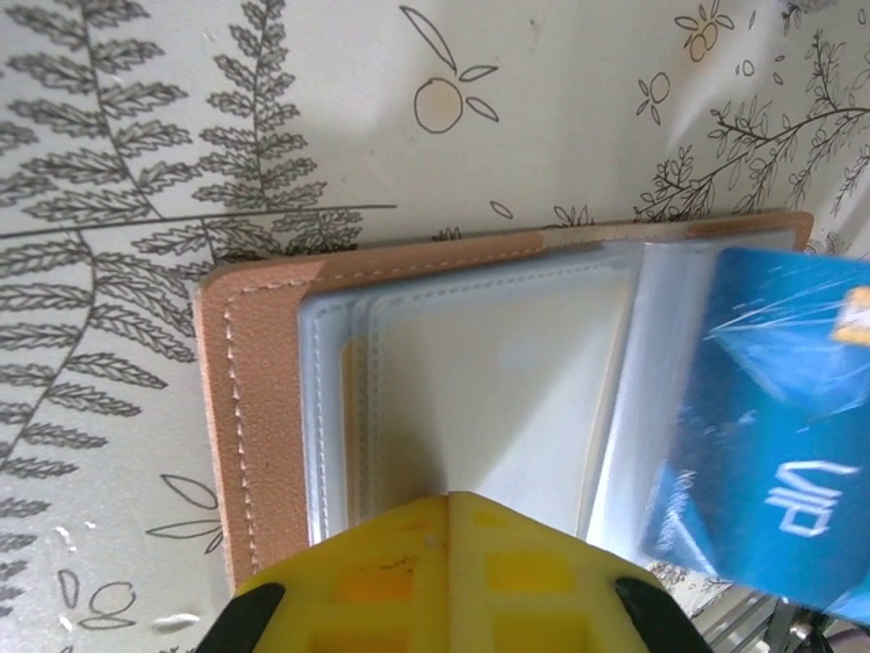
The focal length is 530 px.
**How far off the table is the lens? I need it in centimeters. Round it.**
Around 7 centimeters.

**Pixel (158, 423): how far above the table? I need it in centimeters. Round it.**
Around 0 centimeters.

